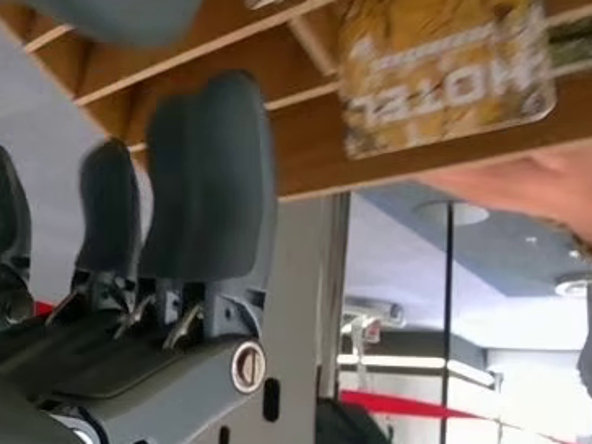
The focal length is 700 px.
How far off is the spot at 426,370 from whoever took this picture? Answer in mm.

4712 millimeters

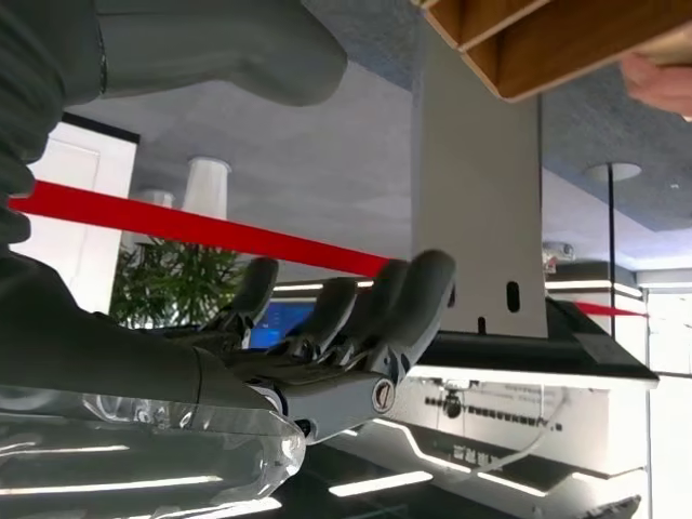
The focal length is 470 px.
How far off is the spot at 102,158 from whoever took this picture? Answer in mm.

2279 millimeters

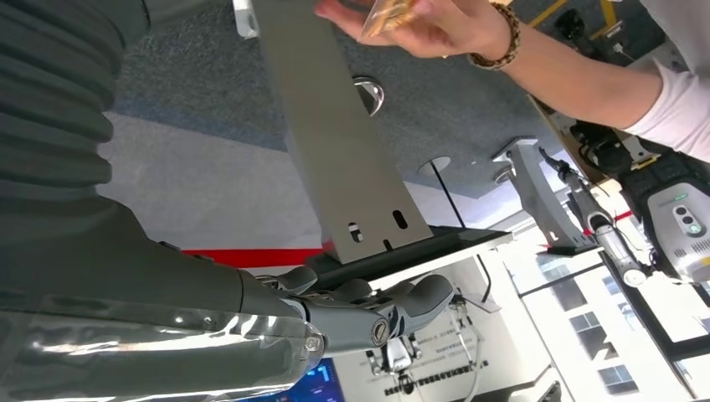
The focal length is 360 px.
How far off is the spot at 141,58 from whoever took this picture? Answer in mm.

1231 millimeters

